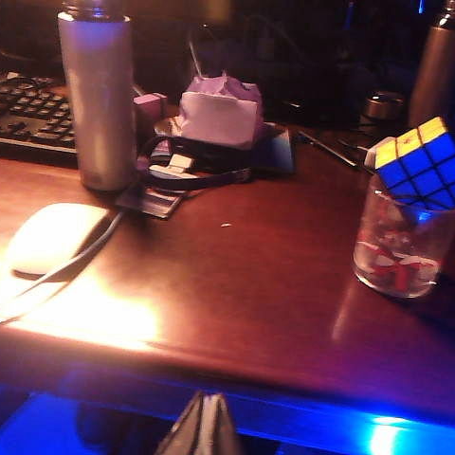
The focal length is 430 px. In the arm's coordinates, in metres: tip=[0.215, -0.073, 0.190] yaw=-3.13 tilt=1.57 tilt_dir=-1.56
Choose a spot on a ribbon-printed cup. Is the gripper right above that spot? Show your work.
Ribbon-printed cup: at (397, 256)
Where the gripper would land: below the image
Gap right in the image ≈ 0.134 m
Gap up in the image ≈ 0.234 m
Image right, in the arm's axes = (cos(yaw), sin(yaw)) = (cos(-3.13), sin(-3.13)) = (-1.000, -0.012)
Image up, in the arm's axes = (-sin(yaw), cos(yaw)) = (0.012, -1.000)
Move = gap right × image right + gap up × image up = 0.134 × (-1.000, -0.012) + 0.234 × (0.012, -1.000) = (-0.131, -0.236) m
Goal = tip + move = (0.215, -0.073) + (-0.131, -0.236) = (0.084, -0.309) m
Length of the move = √((-0.131)² + (-0.236)²) = 0.270 m
Lined up (within 0.02 m)? 0.270 ≥ 0.02, so no
